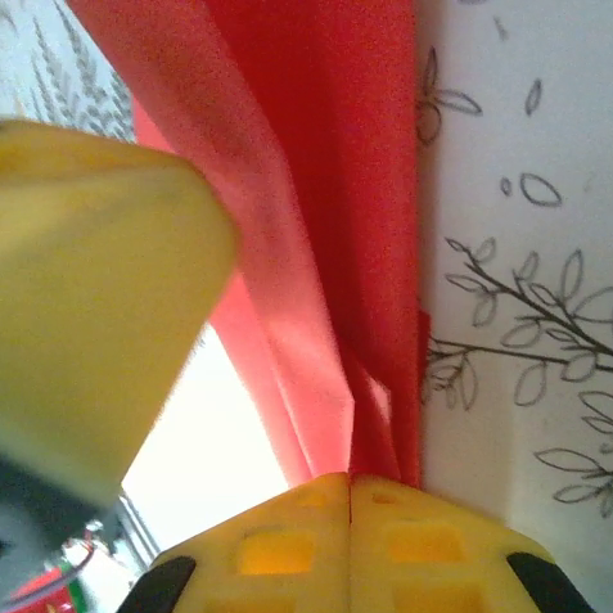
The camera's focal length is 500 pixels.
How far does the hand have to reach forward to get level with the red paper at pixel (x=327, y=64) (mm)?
7 mm in the pointing direction.
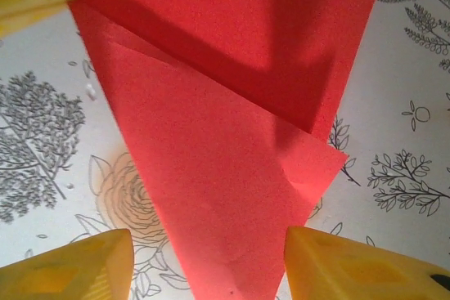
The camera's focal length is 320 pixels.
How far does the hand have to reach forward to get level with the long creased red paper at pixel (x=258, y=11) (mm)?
54 mm in the pointing direction.
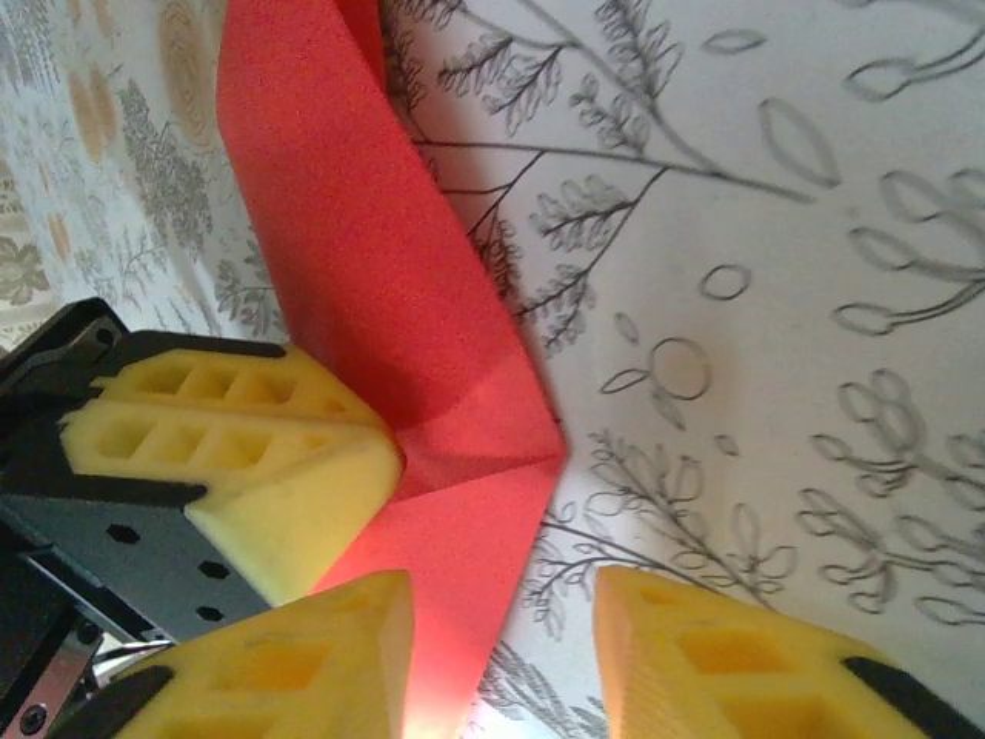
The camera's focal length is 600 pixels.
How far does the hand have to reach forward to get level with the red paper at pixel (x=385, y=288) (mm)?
41 mm in the pointing direction.
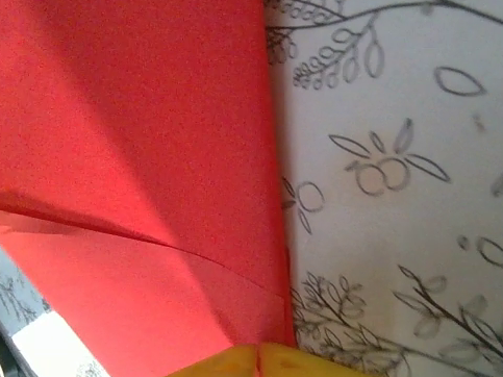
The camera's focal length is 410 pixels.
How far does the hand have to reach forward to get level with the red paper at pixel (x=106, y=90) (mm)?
30 mm in the pointing direction.
